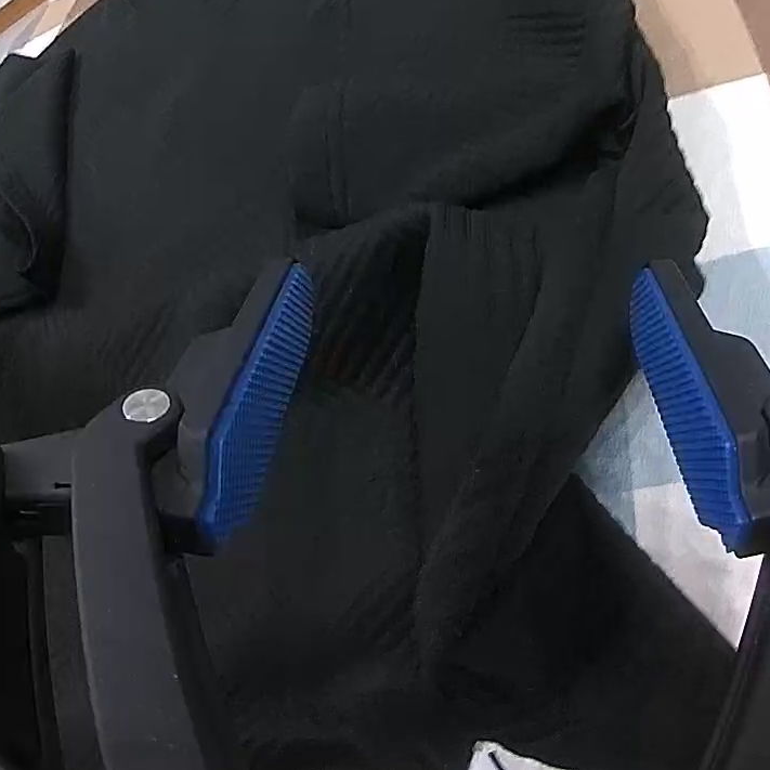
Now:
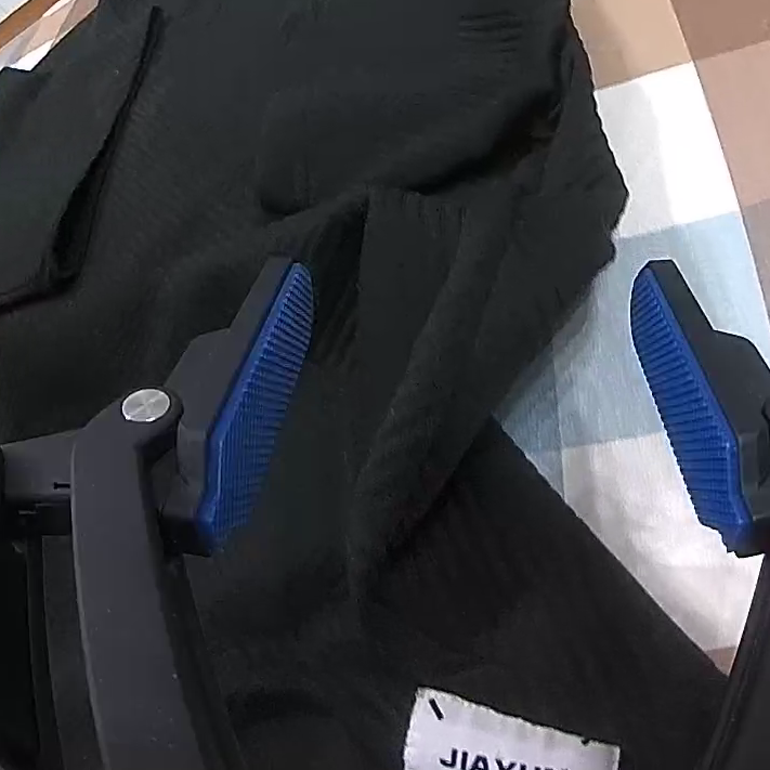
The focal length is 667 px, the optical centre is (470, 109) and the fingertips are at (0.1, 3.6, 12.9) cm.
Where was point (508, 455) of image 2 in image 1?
[582, 499]
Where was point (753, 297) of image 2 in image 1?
out of view
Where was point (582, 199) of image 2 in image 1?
[660, 223]
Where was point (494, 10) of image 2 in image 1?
[546, 9]
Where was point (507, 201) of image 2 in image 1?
[586, 228]
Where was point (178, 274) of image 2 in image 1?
[200, 281]
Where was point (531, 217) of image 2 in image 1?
[614, 246]
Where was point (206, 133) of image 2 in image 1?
[229, 132]
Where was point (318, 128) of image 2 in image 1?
[357, 132]
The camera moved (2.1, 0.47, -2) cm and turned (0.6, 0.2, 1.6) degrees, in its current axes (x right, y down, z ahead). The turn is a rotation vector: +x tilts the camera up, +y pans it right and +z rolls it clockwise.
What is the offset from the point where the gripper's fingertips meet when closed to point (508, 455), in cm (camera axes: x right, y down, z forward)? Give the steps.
Same point in image 1: (582, 499)
Lens distortion: too large to triangulate
Estimated depth ≈ 17.6 cm
Right of the camera ≈ 1.1 cm
Down from the camera ≈ 10.1 cm
From the fingertips = (right, down, depth) − fingertips = (1.1, 10.1, 17.6) − (0.1, 3.6, 12.9) = (1.0, 6.5, 4.7) cm
Would the fingertips close on that exact spot? no
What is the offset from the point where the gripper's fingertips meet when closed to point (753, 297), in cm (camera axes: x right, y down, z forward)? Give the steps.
Same point in image 1: out of view, so can't triangulate
Estimated depth ≈ 18.7 cm
Right of the camera ≈ 8.7 cm
Down from the camera ≈ 5.8 cm
From the fingertips = (right, down, depth) − fingertips = (8.7, 5.8, 18.7) − (0.1, 3.6, 12.9) = (8.6, 2.2, 5.8) cm
Would the fingertips close on that exact spot? no
